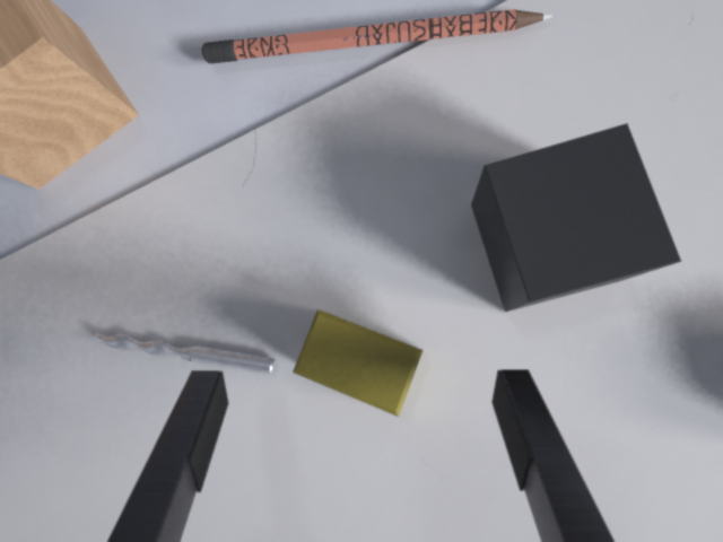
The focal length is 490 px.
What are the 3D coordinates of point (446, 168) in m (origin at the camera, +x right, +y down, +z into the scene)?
(0.031, -0.038, 0.179)

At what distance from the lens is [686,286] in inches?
6.42

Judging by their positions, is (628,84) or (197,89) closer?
(628,84)

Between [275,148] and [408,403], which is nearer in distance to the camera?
[408,403]

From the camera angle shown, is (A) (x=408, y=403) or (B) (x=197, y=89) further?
(B) (x=197, y=89)

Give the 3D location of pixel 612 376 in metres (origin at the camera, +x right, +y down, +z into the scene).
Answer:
(0.083, 0.035, 0.162)

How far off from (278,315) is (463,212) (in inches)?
3.04

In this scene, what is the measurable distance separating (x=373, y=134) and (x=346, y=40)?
3.8 cm

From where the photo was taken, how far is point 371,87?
188mm

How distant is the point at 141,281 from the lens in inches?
7.40

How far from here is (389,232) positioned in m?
0.179

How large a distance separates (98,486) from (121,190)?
11.3cm

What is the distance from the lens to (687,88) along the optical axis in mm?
173

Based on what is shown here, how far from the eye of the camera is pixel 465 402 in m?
0.166

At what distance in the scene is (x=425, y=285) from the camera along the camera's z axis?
17.4 cm

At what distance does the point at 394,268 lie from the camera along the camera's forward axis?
0.176 m

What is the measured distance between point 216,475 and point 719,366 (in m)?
0.174
